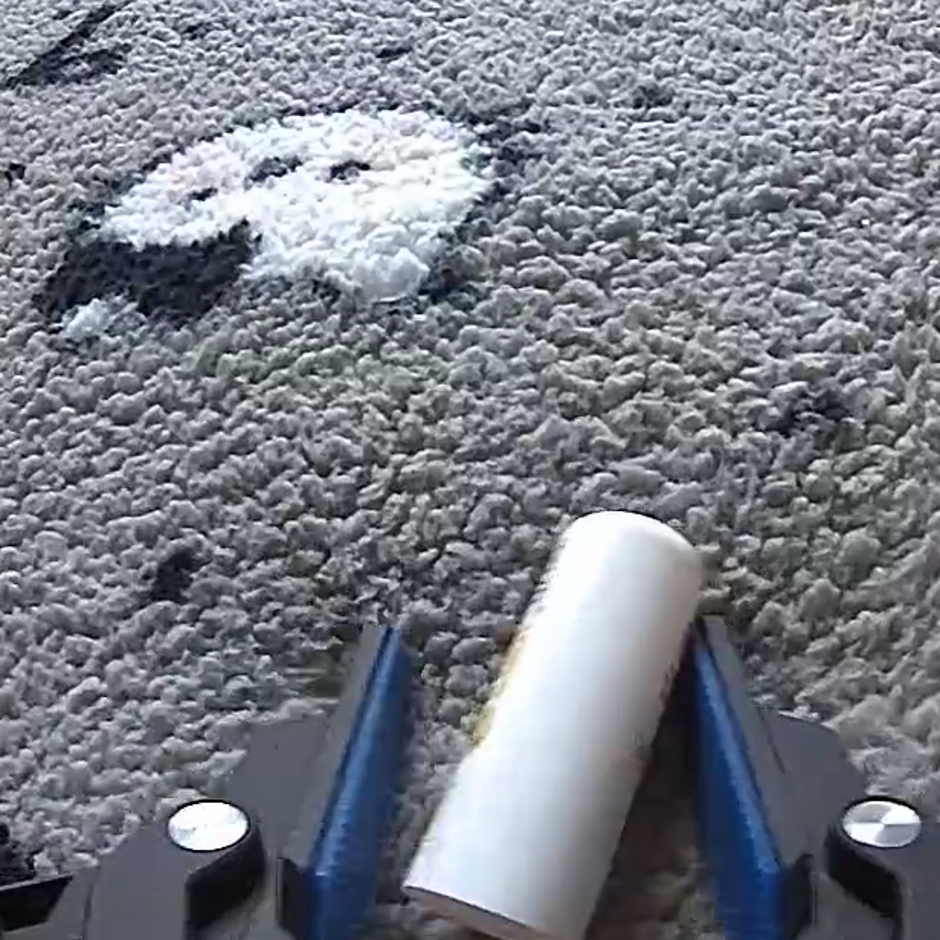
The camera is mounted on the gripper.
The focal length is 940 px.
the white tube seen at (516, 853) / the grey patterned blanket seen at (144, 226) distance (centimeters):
14.6
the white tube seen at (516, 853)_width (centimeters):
1.8
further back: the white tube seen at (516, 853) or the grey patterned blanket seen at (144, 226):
grey patterned blanket
